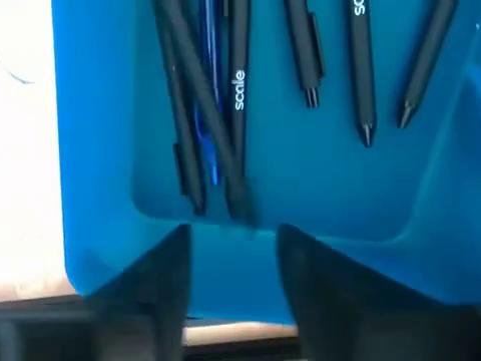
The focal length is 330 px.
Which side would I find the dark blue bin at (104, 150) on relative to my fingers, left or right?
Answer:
left
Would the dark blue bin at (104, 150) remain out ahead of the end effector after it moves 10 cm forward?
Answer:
No.
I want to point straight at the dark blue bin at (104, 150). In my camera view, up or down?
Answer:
up
